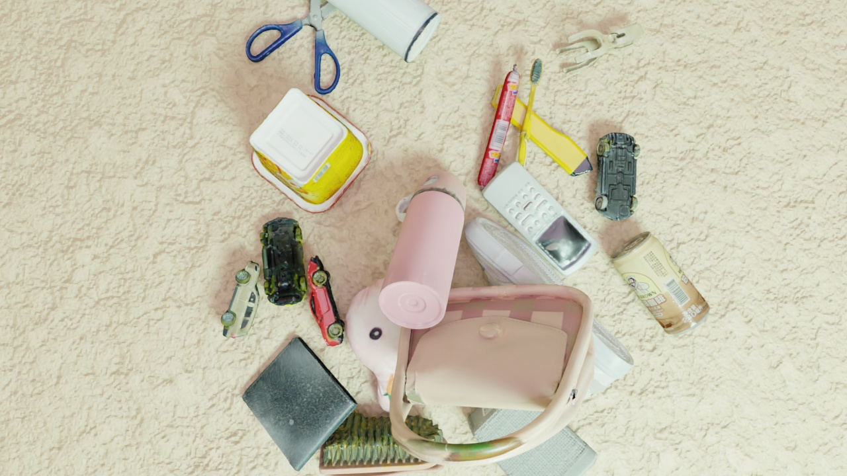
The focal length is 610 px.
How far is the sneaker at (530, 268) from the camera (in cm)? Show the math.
Edge pixels: (474, 219), (614, 381)
True span parallel to the image plane ≈ 24.7 cm
Apparent span = sqrt((614 - 474)^2 + (381 - 219)^2) = 214 px
Distance = focal length * true span / apparent span = 610 * 24.7 / 214 = 70.4 cm
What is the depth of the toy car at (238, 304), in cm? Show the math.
Edge pixels: (257, 262), (231, 337)
True span parallel to the image plane ≈ 9.2 cm
Apparent span = sqrt((257 - 231)^2 + (337 - 262)^2) = 79 px
Distance = focal length * true span / apparent span = 610 * 9.2 / 79 = 71.0 cm
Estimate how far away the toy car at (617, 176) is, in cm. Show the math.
Edge pixels: (619, 132), (615, 220)
True span parallel to the image plane ≈ 10.6 cm
Apparent span = sqrt((619 - 615)^2 + (220 - 132)^2) = 88 px
Distance = focal length * true span / apparent span = 610 * 10.6 / 88 = 73.5 cm
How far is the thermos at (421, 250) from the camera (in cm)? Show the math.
Edge pixels: (441, 171), (409, 329)
True span parallel to the image plane ≈ 17.2 cm
Apparent span = sqrt((441 - 409)^2 + (329 - 171)^2) = 161 px
Distance = focal length * true span / apparent span = 610 * 17.2 / 161 = 65.2 cm
